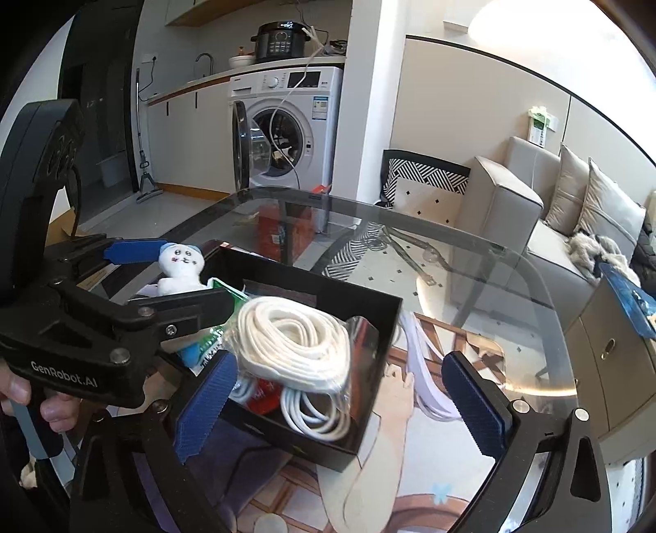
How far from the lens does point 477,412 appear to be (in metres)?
0.071

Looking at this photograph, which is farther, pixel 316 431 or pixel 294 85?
pixel 294 85

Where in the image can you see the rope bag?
(295,345)

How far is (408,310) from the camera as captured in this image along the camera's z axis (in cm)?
28.1

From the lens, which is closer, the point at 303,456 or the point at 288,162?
the point at 303,456

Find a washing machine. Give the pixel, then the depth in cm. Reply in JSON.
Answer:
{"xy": [295, 119], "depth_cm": 93.1}

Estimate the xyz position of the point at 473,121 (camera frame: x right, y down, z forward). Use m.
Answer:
(0.755, -0.923, 1.056)

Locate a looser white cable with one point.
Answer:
(316, 414)

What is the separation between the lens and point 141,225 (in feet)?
4.190

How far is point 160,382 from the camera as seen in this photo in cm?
17.6

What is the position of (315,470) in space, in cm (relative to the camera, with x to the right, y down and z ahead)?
(-1.8, 13.4, 14.4)

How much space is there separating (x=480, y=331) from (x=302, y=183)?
104.1cm

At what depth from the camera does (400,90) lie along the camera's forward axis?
1120mm

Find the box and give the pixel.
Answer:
[381, 328]

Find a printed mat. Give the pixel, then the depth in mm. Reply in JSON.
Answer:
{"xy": [414, 463], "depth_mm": 150}

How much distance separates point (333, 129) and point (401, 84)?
2.103 feet

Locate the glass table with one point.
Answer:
(472, 263)

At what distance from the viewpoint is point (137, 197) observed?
1565 mm

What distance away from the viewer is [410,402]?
0.633 ft

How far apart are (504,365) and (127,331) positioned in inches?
12.24

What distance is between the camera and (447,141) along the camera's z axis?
1.203 m

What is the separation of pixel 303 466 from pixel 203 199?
1.918 m

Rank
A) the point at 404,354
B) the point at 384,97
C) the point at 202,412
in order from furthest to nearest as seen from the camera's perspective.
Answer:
the point at 384,97
the point at 404,354
the point at 202,412
